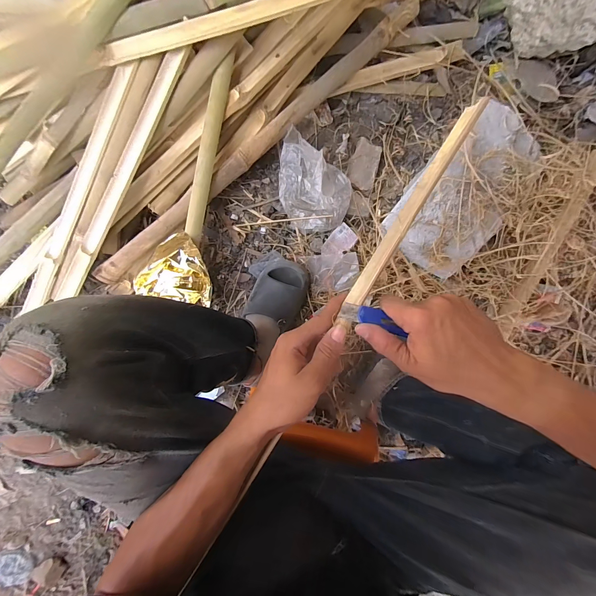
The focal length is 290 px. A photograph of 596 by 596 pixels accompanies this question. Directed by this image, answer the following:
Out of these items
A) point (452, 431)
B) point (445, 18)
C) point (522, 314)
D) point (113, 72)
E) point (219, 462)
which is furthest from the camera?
point (445, 18)

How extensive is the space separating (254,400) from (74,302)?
0.189 metres

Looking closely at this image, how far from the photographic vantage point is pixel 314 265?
27.58 inches

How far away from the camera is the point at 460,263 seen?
0.636 metres

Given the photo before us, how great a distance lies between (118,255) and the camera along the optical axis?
2.061 feet

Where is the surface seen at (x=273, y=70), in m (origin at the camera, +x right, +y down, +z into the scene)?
(-0.050, -0.460, 0.594)

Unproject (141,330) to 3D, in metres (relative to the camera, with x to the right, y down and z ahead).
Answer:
(-0.156, 0.033, 0.293)

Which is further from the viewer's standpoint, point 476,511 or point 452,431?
point 452,431

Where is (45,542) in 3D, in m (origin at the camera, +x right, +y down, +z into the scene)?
(-0.600, 0.582, 0.699)

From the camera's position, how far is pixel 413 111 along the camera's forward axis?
0.701 meters

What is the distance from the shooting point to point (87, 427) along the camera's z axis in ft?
0.768

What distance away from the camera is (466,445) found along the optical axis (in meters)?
0.448

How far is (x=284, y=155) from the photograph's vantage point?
65.3 centimetres

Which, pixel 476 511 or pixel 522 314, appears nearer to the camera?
pixel 476 511

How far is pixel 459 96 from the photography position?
690mm

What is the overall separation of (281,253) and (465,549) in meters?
0.600

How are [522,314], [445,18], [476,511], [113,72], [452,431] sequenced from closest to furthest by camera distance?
1. [476,511]
2. [452,431]
3. [113,72]
4. [522,314]
5. [445,18]

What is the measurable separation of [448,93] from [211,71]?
21.02 inches

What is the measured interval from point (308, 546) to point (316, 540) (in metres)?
0.012

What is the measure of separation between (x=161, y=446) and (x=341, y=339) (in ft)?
0.669

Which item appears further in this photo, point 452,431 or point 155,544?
point 452,431

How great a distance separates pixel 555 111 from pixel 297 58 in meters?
0.613

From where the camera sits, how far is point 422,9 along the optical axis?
2.341ft
